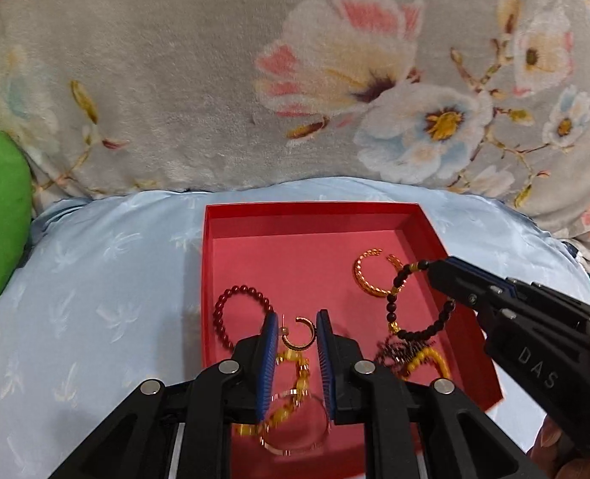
Input: Find the distance between pixel <363, 190> and the camera. I need it in cm.
Output: Roughly 36.8 centimeters from the viewpoint.
Input: Estimate the true distance between pixel <198, 337> and pixel <255, 408>. I need it in cm.
Output: About 16.8 centimeters apart.
Input: pixel <182, 82> vs pixel <301, 171>, which is further away
Output: Pixel <301, 171> is more distant.
Input: What depth would a depth sensor at the camera report for pixel <461, 240> (cm)?
Output: Roughly 31.9 centimeters.
Input: Estimate the camera's range to pixel <221, 338>. I need it in cm.
Output: About 20.4 centimeters.
Input: Which one is less deep in the scene, pixel <255, 408> or pixel <198, 337>?
Output: Pretty sure it's pixel <255, 408>.
